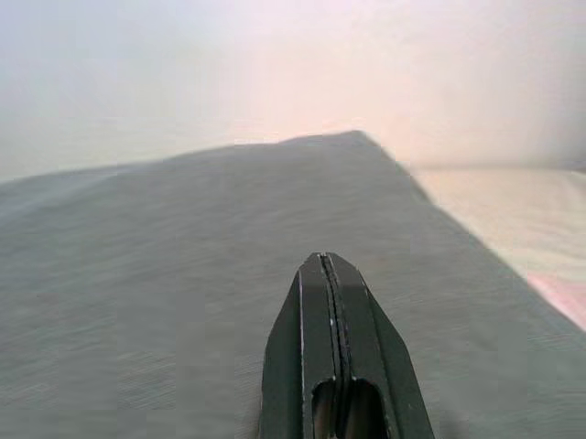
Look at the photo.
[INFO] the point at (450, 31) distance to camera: 76.3 cm.
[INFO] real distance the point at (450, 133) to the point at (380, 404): 87.8 cm.
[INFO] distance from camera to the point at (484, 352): 15.1 cm.
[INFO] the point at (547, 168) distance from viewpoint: 89.9 cm.
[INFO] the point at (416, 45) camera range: 76.8 cm.
